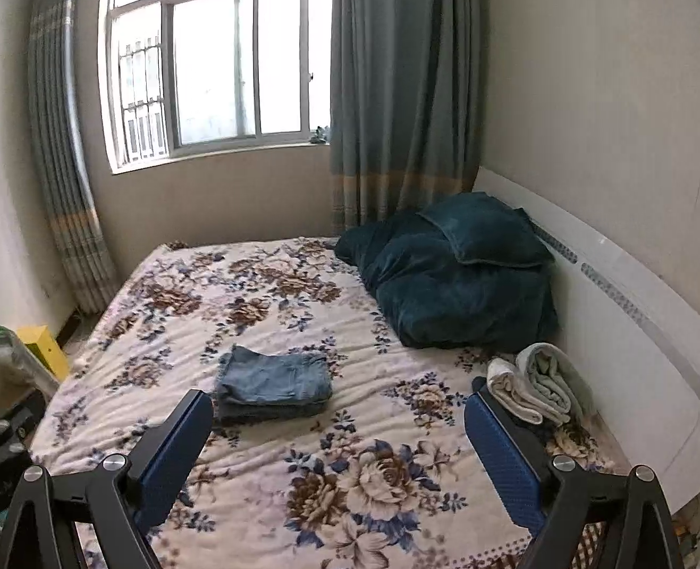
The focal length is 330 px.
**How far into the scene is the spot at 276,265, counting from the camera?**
5.1 feet

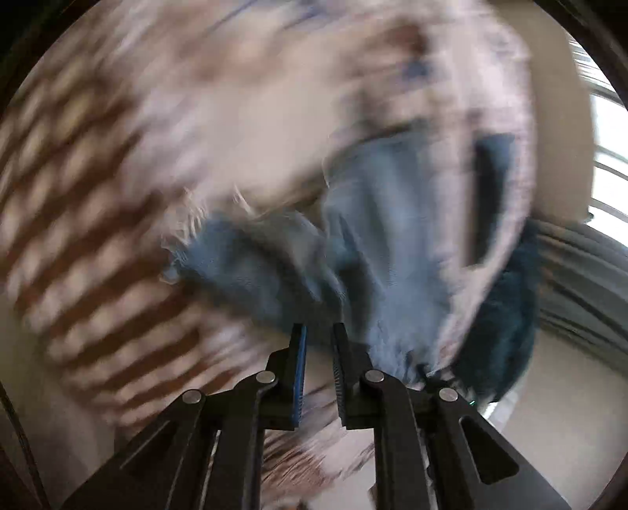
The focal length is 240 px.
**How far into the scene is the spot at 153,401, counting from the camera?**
0.5 feet

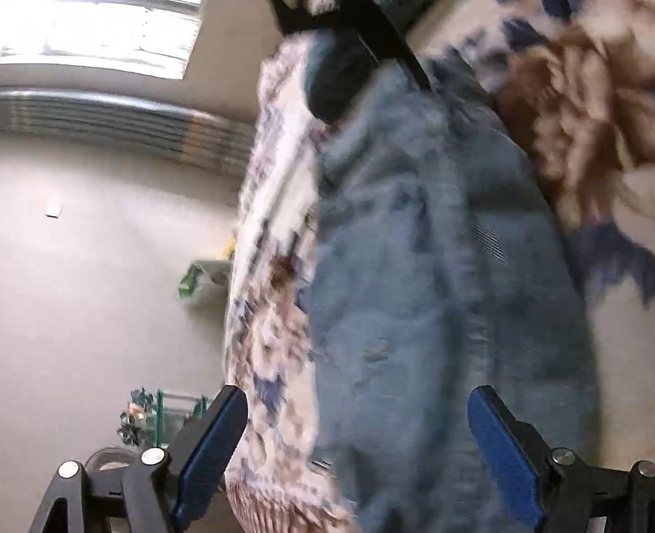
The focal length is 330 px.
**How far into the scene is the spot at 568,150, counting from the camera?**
0.4 feet

